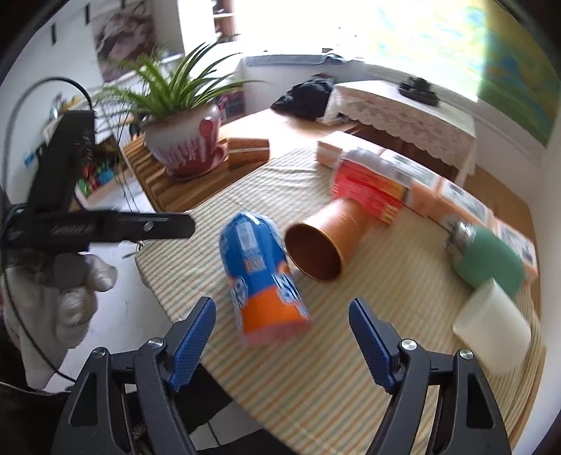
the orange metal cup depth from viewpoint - 243 millimetres.
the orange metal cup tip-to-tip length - 99 millimetres.
